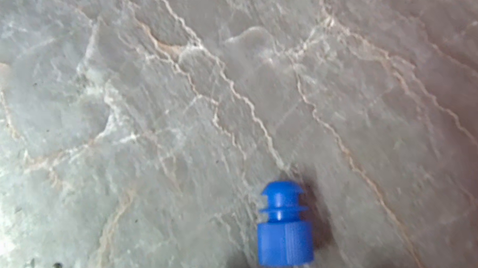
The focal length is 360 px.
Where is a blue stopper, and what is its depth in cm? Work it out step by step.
Pixel: (286, 236)
Edges: (258, 224), (308, 223)
Apparent size = sqrt((308 - 258)**2 + (224 - 223)**2) = 50 px
Physical size ~ 1.4 cm
Distance = focal length * physical size / apparent size = 360 * 1.4 / 50 = 10.1 cm
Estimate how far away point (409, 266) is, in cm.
11.3
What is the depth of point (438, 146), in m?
0.120
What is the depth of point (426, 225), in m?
0.115
